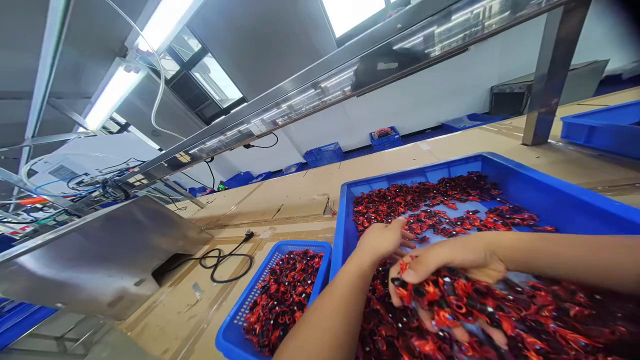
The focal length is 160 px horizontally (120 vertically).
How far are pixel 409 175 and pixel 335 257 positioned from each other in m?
0.406

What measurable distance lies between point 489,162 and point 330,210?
521mm

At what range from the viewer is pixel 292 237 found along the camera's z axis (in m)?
0.597

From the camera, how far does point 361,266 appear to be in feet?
0.743

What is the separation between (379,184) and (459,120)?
3395mm

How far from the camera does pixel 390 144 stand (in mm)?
2355

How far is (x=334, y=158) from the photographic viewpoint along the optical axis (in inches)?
110.98

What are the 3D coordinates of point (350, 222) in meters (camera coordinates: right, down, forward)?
(0.098, 0.158, 0.447)

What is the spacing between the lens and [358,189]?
1.908ft

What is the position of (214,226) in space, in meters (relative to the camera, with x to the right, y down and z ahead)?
(-0.643, 0.374, 0.972)

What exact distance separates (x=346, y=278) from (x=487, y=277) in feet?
0.561

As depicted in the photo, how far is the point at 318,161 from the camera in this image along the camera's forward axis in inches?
119.19

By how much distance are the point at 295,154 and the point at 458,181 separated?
10.586 feet

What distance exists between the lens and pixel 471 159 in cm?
44.7

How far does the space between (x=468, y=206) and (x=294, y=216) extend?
1.964 feet

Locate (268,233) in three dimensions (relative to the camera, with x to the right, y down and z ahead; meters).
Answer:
(-0.207, 0.298, 0.674)

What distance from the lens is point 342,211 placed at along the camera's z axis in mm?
443

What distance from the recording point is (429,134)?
9.363 feet
